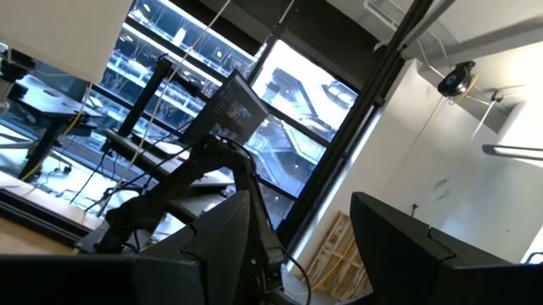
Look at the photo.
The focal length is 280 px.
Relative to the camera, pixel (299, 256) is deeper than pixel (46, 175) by 1.14 m.
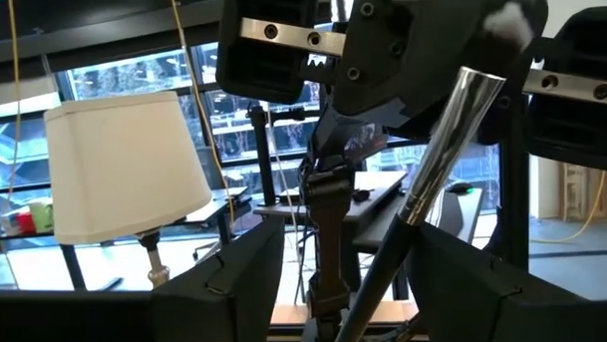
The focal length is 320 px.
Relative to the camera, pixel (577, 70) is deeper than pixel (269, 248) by 0.05 m.
